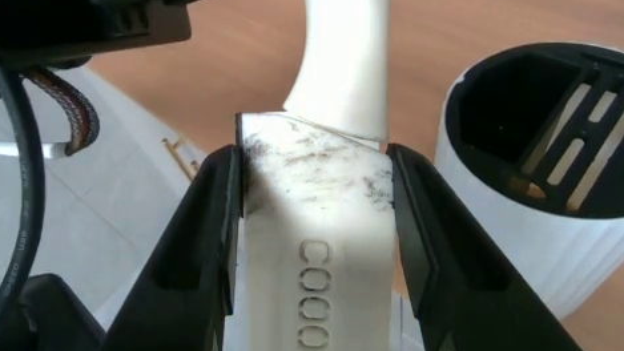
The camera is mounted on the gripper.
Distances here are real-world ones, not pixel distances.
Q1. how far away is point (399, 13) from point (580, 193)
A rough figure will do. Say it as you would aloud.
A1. five hundred thirteen millimetres

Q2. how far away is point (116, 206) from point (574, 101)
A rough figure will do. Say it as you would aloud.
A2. one thousand one hundred fifty-four millimetres

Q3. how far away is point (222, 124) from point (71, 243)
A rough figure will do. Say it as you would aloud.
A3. seven hundred sixty-six millimetres

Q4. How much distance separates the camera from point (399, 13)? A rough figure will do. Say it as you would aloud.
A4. seven hundred four millimetres

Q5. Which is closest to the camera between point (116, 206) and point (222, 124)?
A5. point (222, 124)

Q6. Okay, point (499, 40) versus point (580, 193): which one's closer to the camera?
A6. point (580, 193)

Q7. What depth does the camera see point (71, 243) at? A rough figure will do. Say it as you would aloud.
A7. one thousand one hundred thirty-eight millimetres

